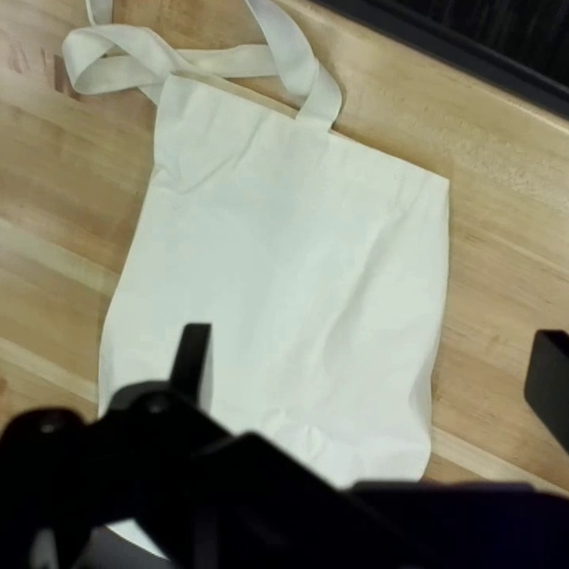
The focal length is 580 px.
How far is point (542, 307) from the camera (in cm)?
43.3
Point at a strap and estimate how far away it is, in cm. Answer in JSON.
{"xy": [99, 73], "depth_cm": 42.6}
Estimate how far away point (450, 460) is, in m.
0.507
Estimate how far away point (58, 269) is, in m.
0.516
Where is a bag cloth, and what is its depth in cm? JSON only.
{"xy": [288, 251], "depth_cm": 42.0}
